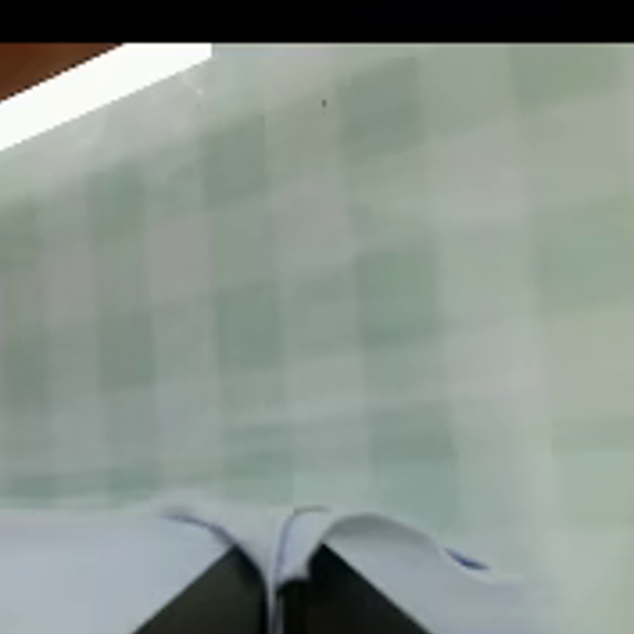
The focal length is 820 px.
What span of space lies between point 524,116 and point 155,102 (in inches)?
7.70

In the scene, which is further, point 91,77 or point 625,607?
point 91,77

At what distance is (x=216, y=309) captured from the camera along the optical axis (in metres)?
0.406

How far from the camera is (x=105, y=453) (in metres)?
0.430

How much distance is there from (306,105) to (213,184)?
0.202 feet

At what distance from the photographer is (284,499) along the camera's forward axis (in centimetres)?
37.7

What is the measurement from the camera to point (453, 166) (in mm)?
352

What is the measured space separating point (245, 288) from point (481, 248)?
11.7 centimetres

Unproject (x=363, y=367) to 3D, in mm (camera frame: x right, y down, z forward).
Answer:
(21, 22, 364)

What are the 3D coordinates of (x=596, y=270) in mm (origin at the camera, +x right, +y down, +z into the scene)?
(105, -17, 321)

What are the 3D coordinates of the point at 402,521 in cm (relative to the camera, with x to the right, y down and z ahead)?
(3.7, 8.7, 34.6)

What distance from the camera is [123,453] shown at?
0.424 meters

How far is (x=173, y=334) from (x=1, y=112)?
19.2 centimetres

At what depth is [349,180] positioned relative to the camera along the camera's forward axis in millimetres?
377

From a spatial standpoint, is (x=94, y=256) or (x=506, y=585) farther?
(x=94, y=256)

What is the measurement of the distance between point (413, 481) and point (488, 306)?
0.080 m

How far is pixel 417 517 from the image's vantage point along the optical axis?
0.344m

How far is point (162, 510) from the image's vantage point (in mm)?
410

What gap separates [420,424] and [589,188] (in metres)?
0.113

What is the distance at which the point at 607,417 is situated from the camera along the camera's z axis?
0.313 meters

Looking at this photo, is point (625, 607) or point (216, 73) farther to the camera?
point (216, 73)
